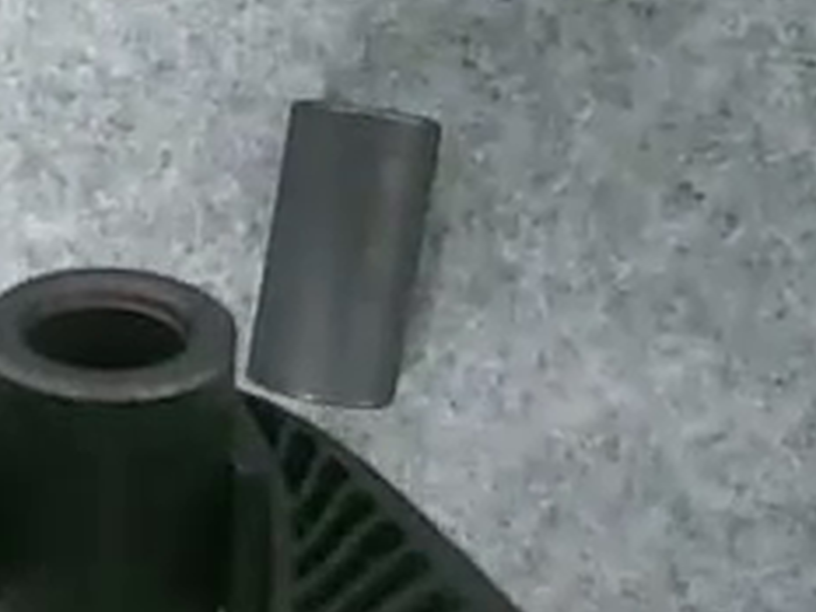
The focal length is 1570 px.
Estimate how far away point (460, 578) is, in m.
0.105
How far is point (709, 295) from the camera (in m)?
0.190
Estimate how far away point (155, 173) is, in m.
0.200
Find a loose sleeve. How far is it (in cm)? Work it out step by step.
Position in the image: (351, 250)
Endpoints: (267, 242), (419, 268)
Span in the image = √((419 - 267)² + (268 - 242)²) = 154 px
Real span ≈ 1.8 cm
Distance = focal length × real span / span in the image = 1570 × 1.8 / 154 = 18.4 cm
